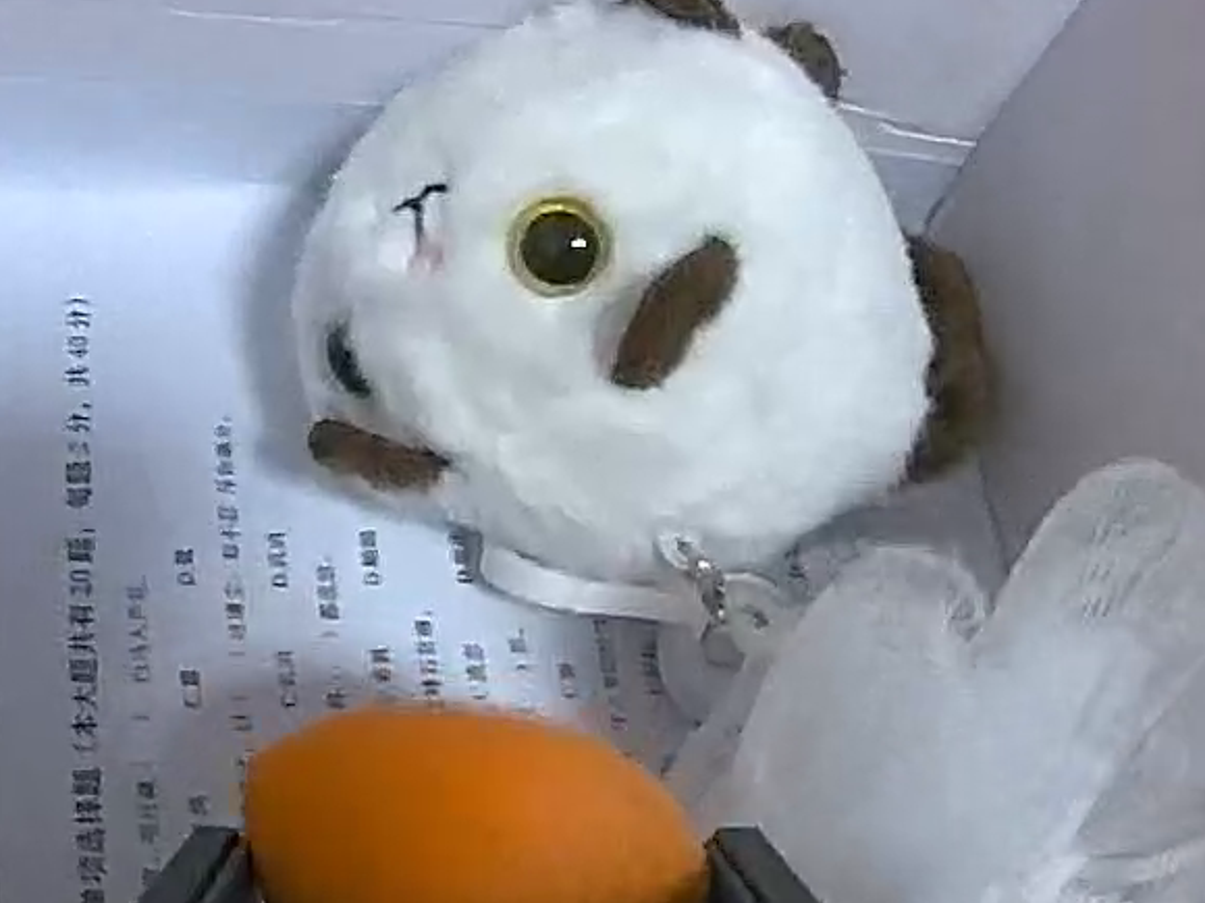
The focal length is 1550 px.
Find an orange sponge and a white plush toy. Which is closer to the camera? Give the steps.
Orange sponge: at (485, 893), depth ≈ 13.2 cm
White plush toy: at (624, 312), depth ≈ 16.6 cm
Depths: 13.2 < 16.6
Closer: orange sponge
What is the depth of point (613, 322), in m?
0.166
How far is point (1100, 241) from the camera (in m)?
0.206
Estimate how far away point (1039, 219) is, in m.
0.220
